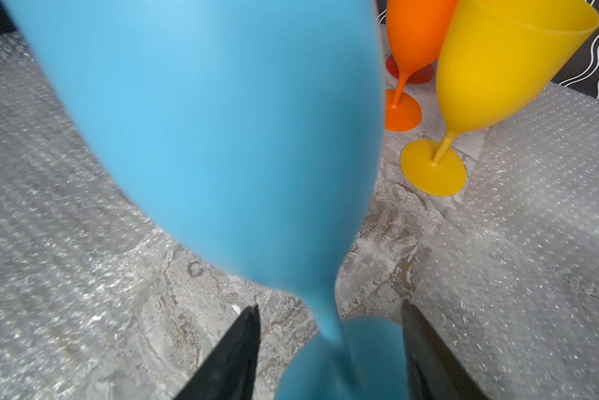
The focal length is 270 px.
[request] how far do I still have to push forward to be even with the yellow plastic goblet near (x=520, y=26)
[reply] Roughly 11.0 cm
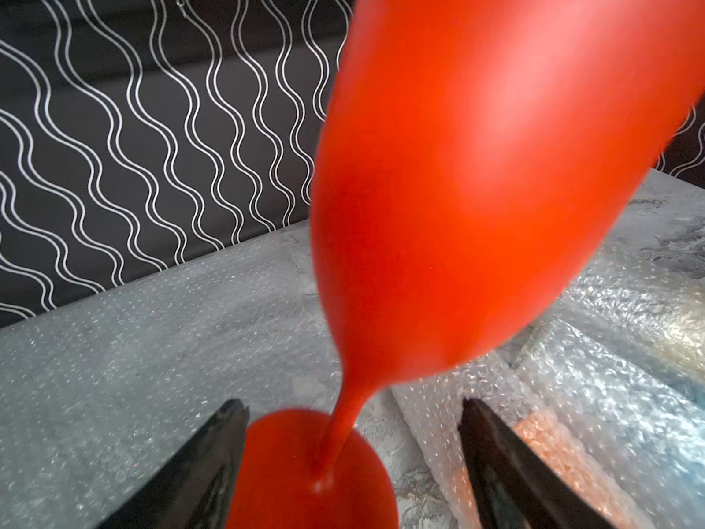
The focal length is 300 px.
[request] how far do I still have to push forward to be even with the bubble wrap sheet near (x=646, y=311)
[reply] Roughly 12.2 cm
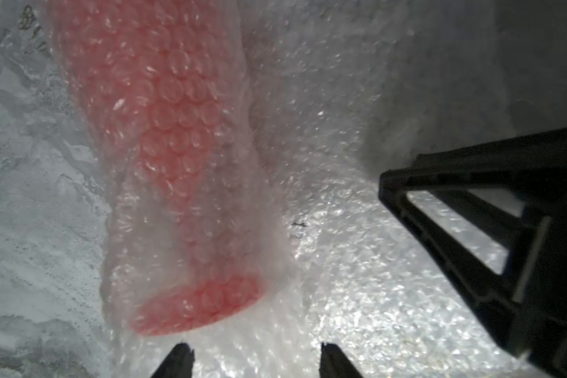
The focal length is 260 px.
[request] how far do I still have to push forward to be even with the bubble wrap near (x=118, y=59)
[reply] Roughly 7.0 cm
